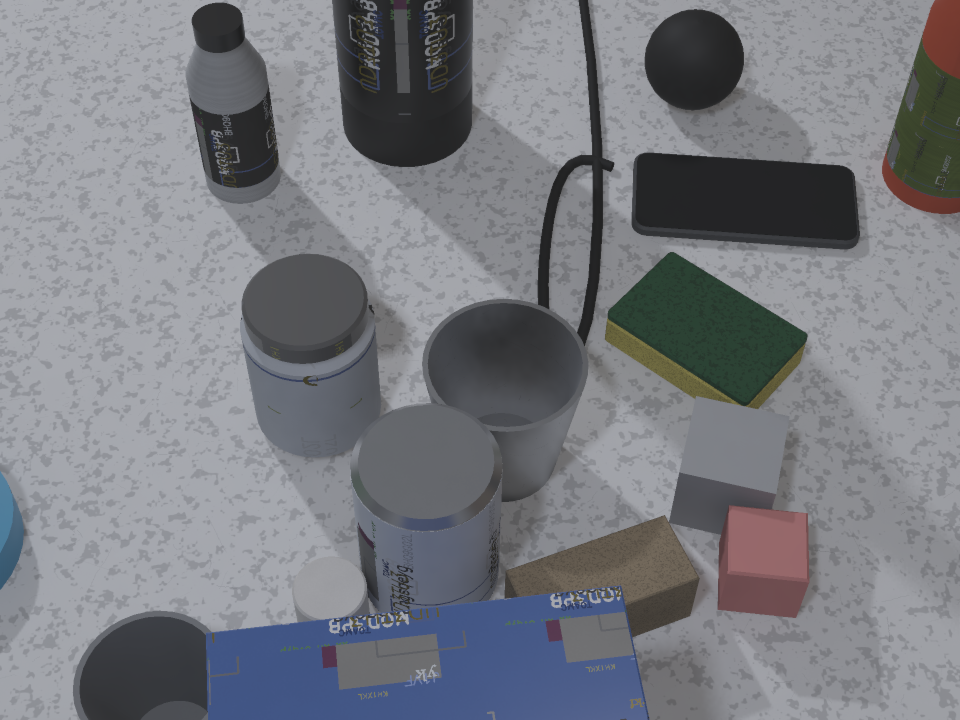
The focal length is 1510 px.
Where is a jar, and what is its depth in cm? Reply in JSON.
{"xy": [311, 354], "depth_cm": 78.2}
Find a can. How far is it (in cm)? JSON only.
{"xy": [427, 507], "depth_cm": 71.2}
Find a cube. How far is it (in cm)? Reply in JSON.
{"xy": [727, 463], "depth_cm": 79.8}
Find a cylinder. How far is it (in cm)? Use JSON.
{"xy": [330, 590], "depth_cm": 76.5}
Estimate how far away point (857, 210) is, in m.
0.970
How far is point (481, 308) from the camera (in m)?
0.815
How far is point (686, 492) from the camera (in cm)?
80.7
